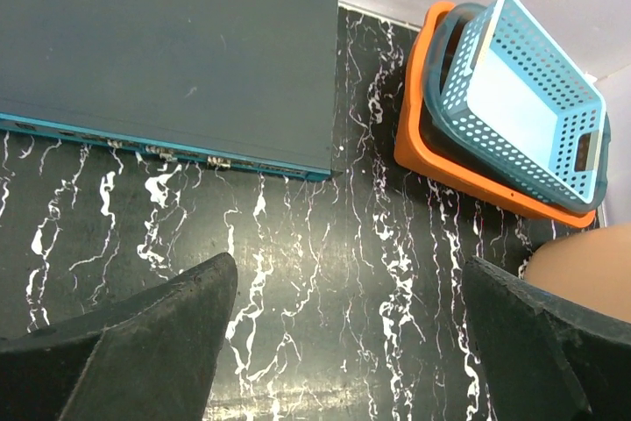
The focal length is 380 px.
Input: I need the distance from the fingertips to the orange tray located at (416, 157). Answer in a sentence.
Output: The orange tray located at (416, 157) sits 403 mm from the gripper's fingertips.
